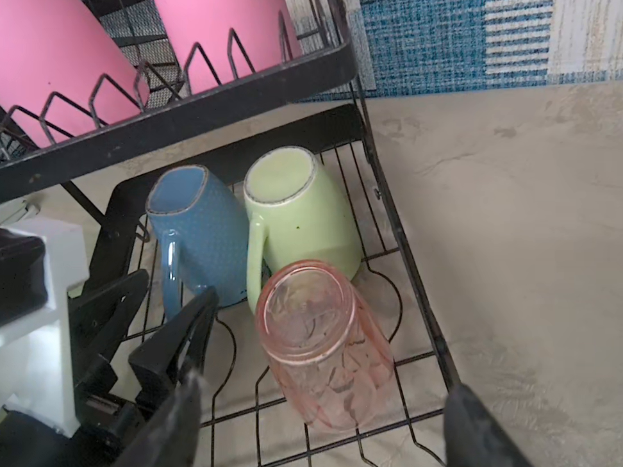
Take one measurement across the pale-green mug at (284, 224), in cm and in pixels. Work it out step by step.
Actual size ≈ 8.3 cm
Edge pixels: (248, 235), (350, 205)
Size in the image = √((350 - 248)² + (235 - 205)²) = 106 px
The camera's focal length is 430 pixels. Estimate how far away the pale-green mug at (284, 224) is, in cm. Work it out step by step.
Distance from the camera = focal length · actual size / size in the image = 430 · 8.3 / 106 = 33.7 cm
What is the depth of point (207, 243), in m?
0.355
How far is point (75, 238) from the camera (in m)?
0.206
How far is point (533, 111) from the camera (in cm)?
47.7
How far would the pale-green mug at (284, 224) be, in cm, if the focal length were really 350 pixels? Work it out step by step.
Distance from the camera = focal length · actual size / size in the image = 350 · 8.3 / 106 = 27.4 cm
